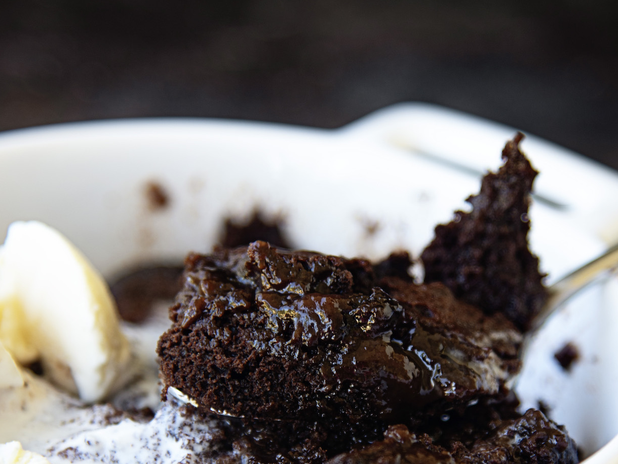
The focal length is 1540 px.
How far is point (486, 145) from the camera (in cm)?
30.6
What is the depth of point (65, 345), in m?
0.257
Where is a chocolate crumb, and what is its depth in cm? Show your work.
Pixel: (491, 245)
Edges: (484, 311), (505, 143)
Span in the image = √((505 − 484)² + (311 − 143)²) = 169 px
Actual span ≈ 2.9 cm
Distance from the camera = focal length × actual span / span in the image = 1540 × 2.9 / 169 = 26.4 cm
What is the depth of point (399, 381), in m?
0.226
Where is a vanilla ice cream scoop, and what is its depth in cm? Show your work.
Pixel: (57, 311)
Edges: (9, 225), (107, 394)
Span in the image = √((107 − 9)² + (394 − 225)²) = 195 px
Actual span ≈ 3.2 cm
Distance from the camera = focal length × actual span / span in the image = 1540 × 3.2 / 195 = 25.3 cm
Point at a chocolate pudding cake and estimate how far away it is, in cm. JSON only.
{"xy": [361, 376], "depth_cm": 22.5}
